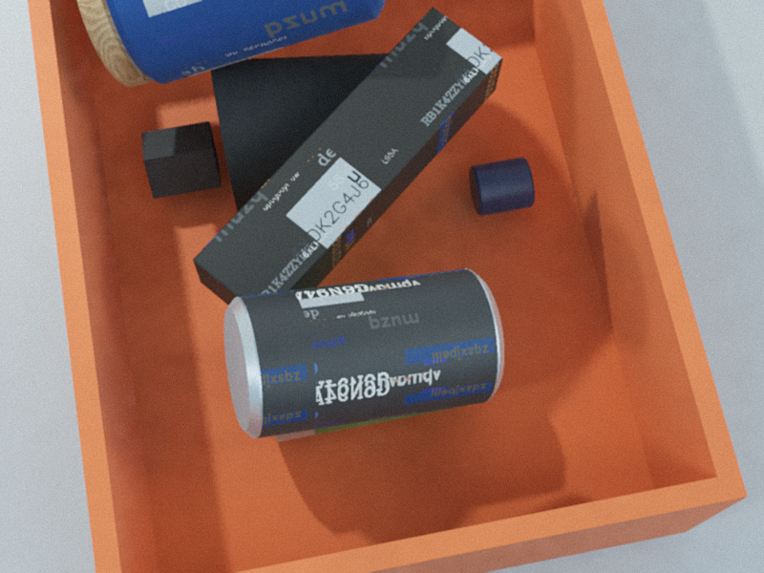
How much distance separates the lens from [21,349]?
28.26 inches

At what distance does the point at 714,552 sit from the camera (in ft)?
2.244

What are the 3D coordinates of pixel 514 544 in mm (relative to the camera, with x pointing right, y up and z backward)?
(61, -120, -573)

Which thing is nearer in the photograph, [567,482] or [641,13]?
[567,482]

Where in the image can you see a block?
(180, 159)

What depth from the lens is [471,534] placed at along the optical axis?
567 millimetres

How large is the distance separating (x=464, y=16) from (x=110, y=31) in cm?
25.1

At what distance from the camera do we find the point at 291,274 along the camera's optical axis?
2.006 ft

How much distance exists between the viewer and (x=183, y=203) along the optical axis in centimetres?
74.5

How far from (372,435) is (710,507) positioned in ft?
0.648

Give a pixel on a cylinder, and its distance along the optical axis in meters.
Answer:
(501, 186), 0.720 meters

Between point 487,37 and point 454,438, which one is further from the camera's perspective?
point 487,37

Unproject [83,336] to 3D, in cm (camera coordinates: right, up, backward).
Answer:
(-14.4, -2.4, -59.6)

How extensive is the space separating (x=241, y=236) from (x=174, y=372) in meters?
0.130

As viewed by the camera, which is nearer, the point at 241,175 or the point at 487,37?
the point at 241,175

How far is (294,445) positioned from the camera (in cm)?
69.8

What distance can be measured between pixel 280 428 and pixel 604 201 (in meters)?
0.237

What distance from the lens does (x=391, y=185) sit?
2.085 ft

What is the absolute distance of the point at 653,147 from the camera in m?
0.764
